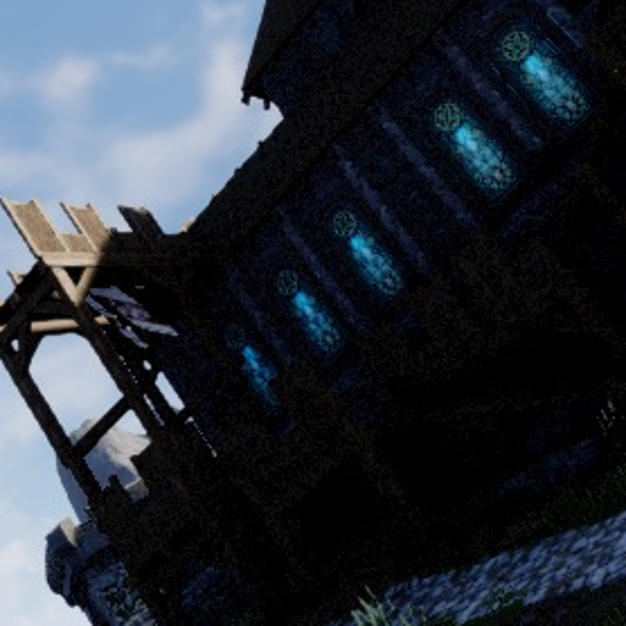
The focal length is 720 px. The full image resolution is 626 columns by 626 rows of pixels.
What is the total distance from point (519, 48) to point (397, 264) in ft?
25.4

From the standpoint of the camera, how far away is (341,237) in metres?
24.4

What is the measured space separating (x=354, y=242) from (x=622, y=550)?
16.0 m

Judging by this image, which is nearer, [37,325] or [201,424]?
[37,325]

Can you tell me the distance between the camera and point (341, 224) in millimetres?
24340

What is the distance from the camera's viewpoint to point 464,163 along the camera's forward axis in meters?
21.7

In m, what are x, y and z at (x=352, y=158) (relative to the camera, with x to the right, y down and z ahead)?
(1.43, -5.13, 23.75)

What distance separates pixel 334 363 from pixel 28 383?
8763 millimetres

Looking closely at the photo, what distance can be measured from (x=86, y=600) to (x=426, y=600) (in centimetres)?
4969

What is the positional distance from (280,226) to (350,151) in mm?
3506

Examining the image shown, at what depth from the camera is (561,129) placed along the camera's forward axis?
19919mm

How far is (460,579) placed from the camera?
42.8 ft

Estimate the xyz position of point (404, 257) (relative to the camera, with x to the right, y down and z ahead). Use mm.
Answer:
(3053, -1815, 23045)

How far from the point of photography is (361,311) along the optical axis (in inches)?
936

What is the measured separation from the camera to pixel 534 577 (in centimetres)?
1068

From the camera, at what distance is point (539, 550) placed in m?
11.9

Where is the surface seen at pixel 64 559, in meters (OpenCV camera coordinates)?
(-15.77, 16.24, 53.88)

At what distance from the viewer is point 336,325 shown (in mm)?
24721

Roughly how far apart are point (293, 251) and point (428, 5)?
928 cm
